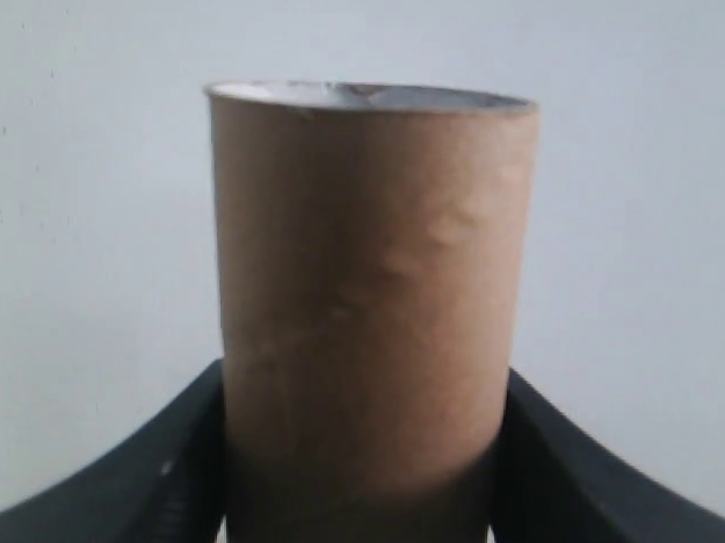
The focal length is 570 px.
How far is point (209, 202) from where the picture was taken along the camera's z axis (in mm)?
461

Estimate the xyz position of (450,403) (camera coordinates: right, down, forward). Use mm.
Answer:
(13, 20, 88)

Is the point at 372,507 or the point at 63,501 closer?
the point at 63,501

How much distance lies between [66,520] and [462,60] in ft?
1.327

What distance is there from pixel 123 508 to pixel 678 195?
0.441 metres

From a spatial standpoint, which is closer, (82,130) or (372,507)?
(372,507)

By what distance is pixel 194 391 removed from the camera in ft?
0.327

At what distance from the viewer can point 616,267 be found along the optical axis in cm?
43.4

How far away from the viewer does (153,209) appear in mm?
465

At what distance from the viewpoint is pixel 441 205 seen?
7.7 centimetres

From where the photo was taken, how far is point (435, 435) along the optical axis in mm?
88

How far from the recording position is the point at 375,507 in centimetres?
8.9

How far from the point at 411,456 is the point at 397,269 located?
3.0 centimetres

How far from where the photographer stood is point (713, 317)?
43.3 cm

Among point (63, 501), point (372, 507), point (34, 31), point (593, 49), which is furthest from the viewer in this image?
point (34, 31)

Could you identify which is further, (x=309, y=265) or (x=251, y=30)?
(x=251, y=30)

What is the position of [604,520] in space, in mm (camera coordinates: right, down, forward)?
(28, 28, 67)

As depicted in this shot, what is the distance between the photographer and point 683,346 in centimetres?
44.1

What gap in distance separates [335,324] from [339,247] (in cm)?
1.1

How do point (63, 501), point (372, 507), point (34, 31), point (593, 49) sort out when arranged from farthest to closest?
point (34, 31), point (593, 49), point (372, 507), point (63, 501)

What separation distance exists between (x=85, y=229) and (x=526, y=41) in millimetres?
376

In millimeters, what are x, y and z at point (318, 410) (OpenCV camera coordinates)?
(-6, 20, 84)

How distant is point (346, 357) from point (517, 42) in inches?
15.16
